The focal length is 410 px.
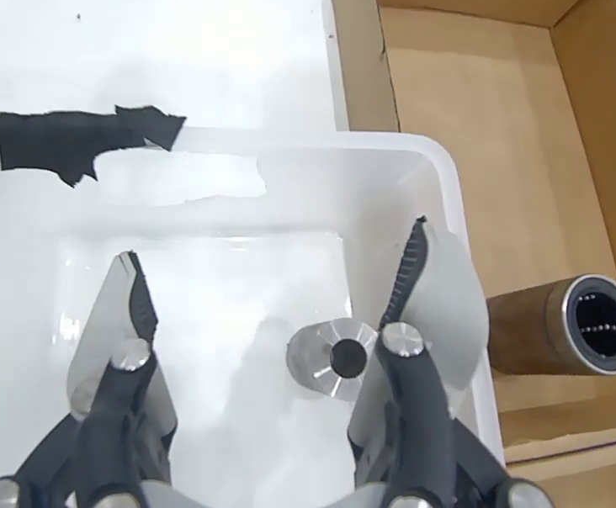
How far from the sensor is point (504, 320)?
0.239 metres

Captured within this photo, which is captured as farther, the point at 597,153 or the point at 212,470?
the point at 597,153

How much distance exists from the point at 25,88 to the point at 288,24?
18.3cm

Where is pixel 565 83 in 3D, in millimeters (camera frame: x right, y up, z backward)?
(218, 145, -340)

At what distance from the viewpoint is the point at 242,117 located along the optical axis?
0.262 meters

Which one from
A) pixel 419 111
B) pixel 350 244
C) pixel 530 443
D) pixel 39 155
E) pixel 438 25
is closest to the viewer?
pixel 39 155

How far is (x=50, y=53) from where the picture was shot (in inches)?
9.55

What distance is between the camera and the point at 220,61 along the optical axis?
26.9 centimetres

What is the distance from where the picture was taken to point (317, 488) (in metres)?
0.221

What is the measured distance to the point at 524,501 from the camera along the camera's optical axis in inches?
2.74

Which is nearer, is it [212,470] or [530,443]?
[530,443]

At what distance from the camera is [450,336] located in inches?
3.83

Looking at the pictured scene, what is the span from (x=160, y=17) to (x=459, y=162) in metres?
0.234

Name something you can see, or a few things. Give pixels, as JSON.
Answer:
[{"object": "clear plastic bin", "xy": [9, 260]}]

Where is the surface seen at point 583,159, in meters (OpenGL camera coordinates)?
(0.220, 0.076, -0.324)

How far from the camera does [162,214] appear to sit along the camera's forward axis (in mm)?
211

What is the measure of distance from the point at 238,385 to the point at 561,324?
0.169 meters

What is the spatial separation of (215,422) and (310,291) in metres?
0.091
